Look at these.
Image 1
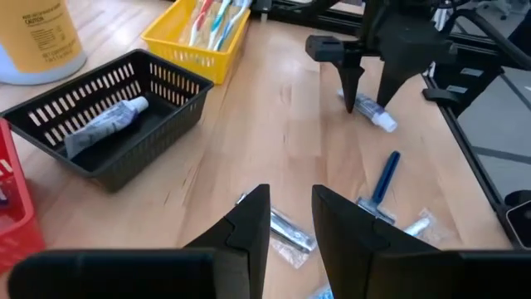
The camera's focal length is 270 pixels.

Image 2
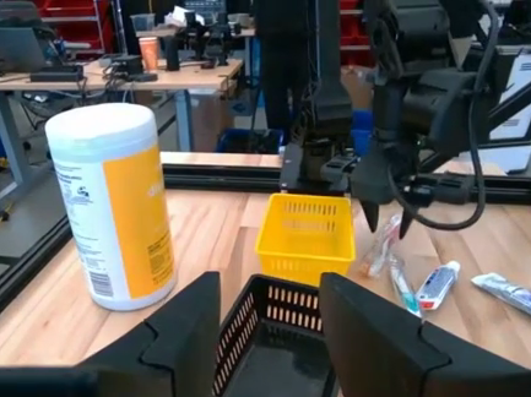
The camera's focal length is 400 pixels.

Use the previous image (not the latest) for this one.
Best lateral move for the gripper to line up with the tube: right.
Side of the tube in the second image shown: right.
